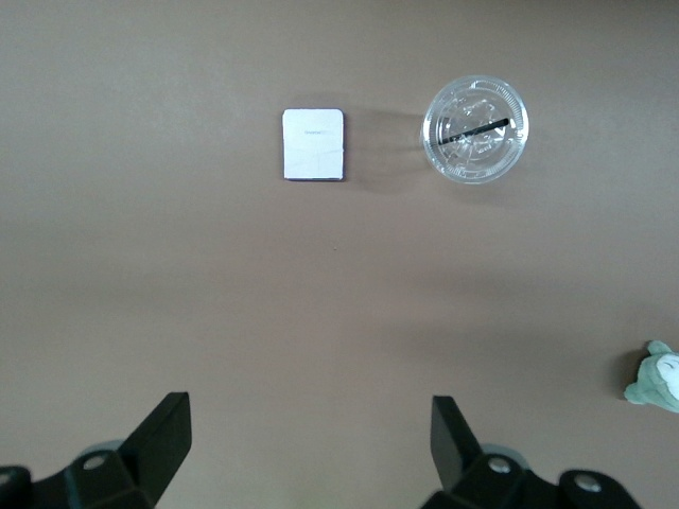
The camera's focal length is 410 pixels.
Please verify whether the lens is less than 300 millimetres from the point at column 146, row 30.
a. No b. Yes
=> a.
Is distance camera to the point at column 598, row 298 smaller than 900 millimetres?
a. No b. Yes
=> b.
How far apart are the point at column 358, row 248 and the point at column 149, row 100 in real space, point to point?
a. 153 millimetres b. 327 millimetres c. 224 millimetres
=> b.
What's the distance to the point at column 122, row 266 from the camera position?
a. 561 millimetres b. 207 millimetres c. 125 millimetres d. 341 millimetres
=> a.
Which one's nearer, the point at column 473, row 389 or the point at column 592, row 102?
a. the point at column 473, row 389 b. the point at column 592, row 102
=> b.
camera to the point at column 358, row 248 distance pls
a. 550 millimetres b. 121 millimetres c. 57 millimetres d. 258 millimetres
=> a.
I'm wondering how far the point at column 146, row 30 is from the point at column 592, row 102.
a. 558 millimetres b. 175 millimetres c. 996 millimetres d. 313 millimetres
=> a.
Estimate how far from the lens the point at column 149, row 100 is.
a. 516 millimetres b. 354 millimetres
=> a.
